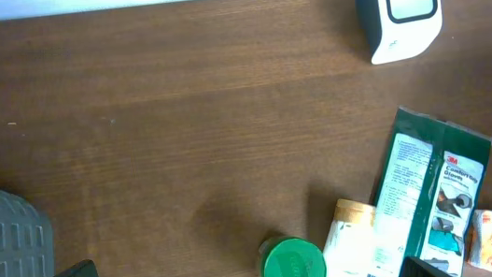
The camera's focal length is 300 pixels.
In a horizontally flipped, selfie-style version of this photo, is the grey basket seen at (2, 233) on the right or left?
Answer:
Right
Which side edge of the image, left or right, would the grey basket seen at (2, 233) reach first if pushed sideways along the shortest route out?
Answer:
Left
